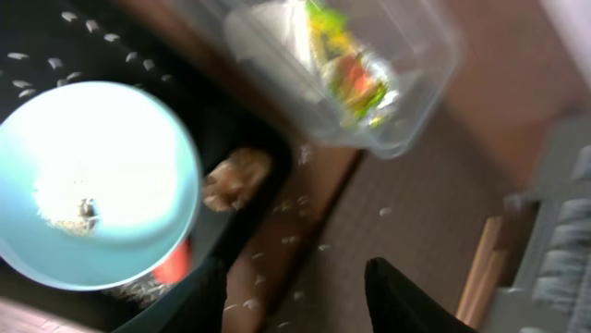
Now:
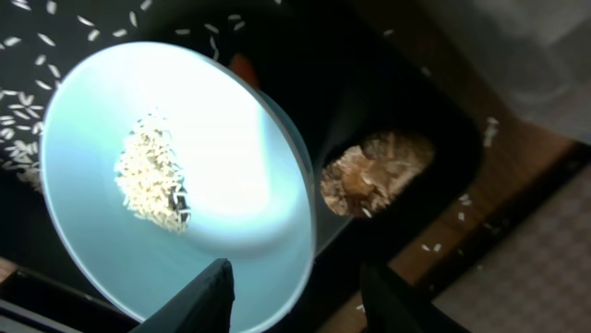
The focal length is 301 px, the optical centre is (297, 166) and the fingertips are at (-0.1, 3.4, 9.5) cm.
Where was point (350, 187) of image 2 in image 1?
[221, 190]
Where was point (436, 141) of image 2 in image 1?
[271, 155]
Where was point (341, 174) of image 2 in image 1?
[214, 181]
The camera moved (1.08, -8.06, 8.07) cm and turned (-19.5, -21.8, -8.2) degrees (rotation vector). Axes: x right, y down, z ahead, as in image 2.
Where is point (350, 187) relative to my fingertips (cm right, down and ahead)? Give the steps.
In image 1: (221, 190)
Lens distortion: small
Corrected for the turn = (221, 190) rotated by (19.5, 21.8, 8.2) degrees = (342, 82)
Parallax in y = 82 - 187 = -105 px
Pixels from centre = 82 - 166 = -84 px
Depth = (focal length * move down - pixels from centre * move ahead) / parallax = (301 * (-8.06) - (-84) * 8.07) / (-105) = (-2426.06 - (-677.88)) / (-105) = -1748.18 / (-105) = 16.6 cm
Right of the camera = (x - centre x) * depth / focal length = (350 - 297) * 16.6 / 301 = 2.9 cm
Down from the camera = (y - centre y) * depth / focal length = (187 - 166) * 16.6 / 301 = 1.2 cm
Offset = (right, down, depth) - fingertips = (2.9, 1.2, 16.6) - (-0.1, 3.4, 9.5) = (3.0, -2.2, 7.1) cm
Between the fingers? no
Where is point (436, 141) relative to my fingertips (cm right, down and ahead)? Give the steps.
In image 1: (271, 155)
Lens distortion: small
Corrected for the turn = (271, 155) rotated by (19.5, 21.8, 8.2) degrees = (402, 48)
Parallax in y = 48 - 141 = -93 px
Pixels from centre = 48 - 166 = -118 px
Depth = (focal length * move down - pixels from centre * move ahead) / parallax = (301 * (-8.06) - (-118) * 8.07) / (-93) = (-2426.06 - (-952.26)) / (-93) = -1473.8 / (-93) = 15.8 cm
Right of the camera = (x - centre x) * depth / focal length = (436 - 297) * 15.8 / 301 = 7.3 cm
Down from the camera = (y - centre y) * depth / focal length = (141 - 166) * 15.8 / 301 = -1.3 cm
Offset = (right, down, depth) - fingertips = (7.3, -1.3, 15.8) - (-0.1, 3.4, 9.5) = (7.4, -4.7, 6.3) cm
Between the fingers? no
